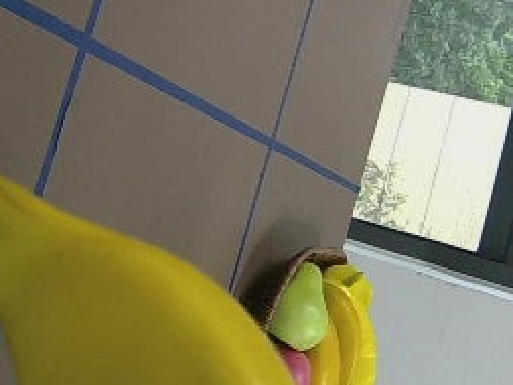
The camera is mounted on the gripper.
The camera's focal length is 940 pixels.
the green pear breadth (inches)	2
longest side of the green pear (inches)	3
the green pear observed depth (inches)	37
